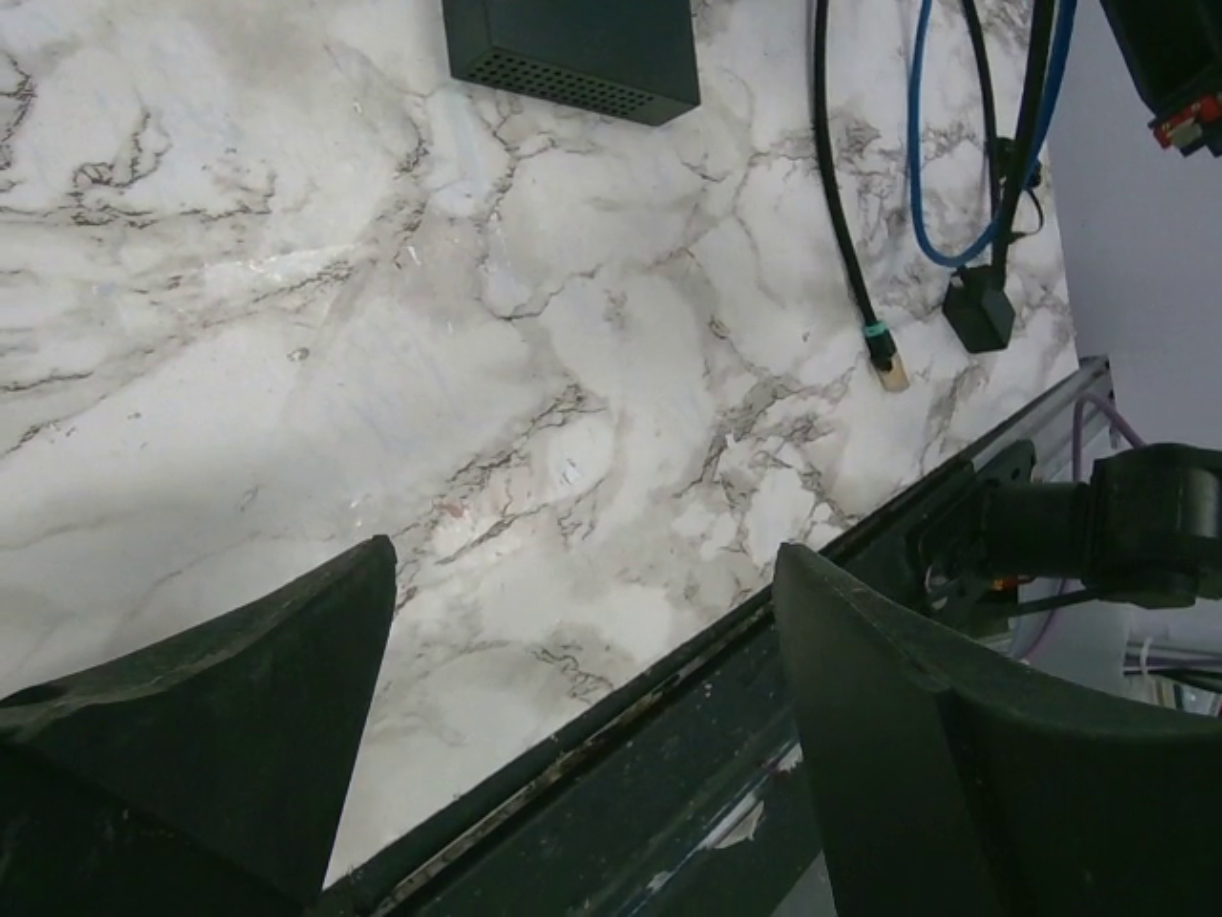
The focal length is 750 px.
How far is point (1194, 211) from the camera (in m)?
0.610
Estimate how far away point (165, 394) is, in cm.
19.1
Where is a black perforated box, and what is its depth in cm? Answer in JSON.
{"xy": [617, 58], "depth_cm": 26.6}
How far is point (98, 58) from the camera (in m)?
0.184
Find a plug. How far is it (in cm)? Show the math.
Pixel: (978, 310)
Edge pixels: (955, 271), (1001, 348)
Apparent size = √((1001 - 955)² + (348 - 271)²) = 90 px
Actual size ≈ 6.1 cm
Distance = focal length · actual size / apparent size = 750 · 6.1 / 90 = 50.8 cm
